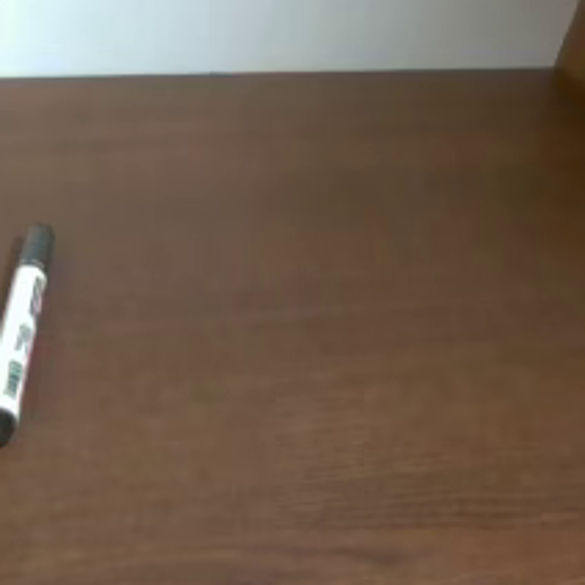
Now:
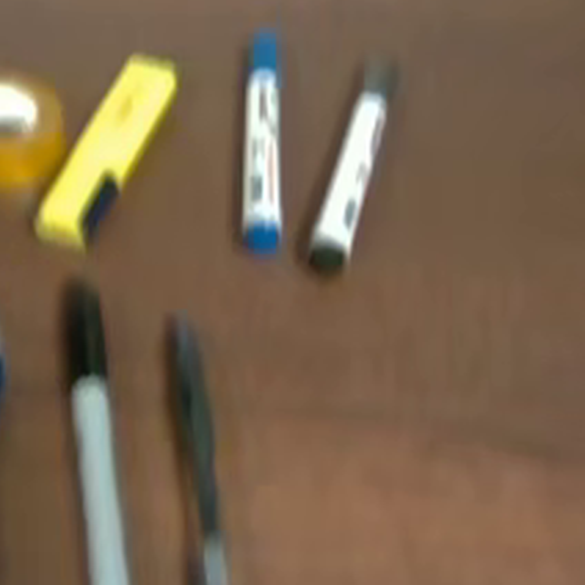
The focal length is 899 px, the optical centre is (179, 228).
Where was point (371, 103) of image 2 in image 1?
[29, 270]
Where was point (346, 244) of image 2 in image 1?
[14, 409]
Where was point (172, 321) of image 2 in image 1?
out of view
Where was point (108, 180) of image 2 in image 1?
out of view
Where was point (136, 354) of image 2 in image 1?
out of view
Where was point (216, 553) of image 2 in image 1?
out of view
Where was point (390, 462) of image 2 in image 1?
out of view
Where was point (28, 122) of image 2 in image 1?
out of view
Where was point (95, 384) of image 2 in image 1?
out of view
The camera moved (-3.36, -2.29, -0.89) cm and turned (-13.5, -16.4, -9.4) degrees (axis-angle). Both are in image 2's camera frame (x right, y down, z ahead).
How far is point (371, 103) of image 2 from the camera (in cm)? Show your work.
In image 1: (29, 270)
Lens distortion: small
Without the rotation = (29, 270) rotated by (13.5, 16.4, 9.4) degrees = (301, 52)
Disparity in x = 301 - 371 = -70 px
Pixels from centre = 301 - 179 = 122 px
Depth = (focal length * move right - pixels from centre * move ahead) / disparity = (899 * (-3.36) - 122 * (-0.89)) / (-70) = (-3020.64 - (-108.58)) / (-70) = -2912.06 / (-70) = 41.6 cm
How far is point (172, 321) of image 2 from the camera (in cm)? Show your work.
In image 1: out of view, so can't triangulate
Estimated depth: about 34.1 cm
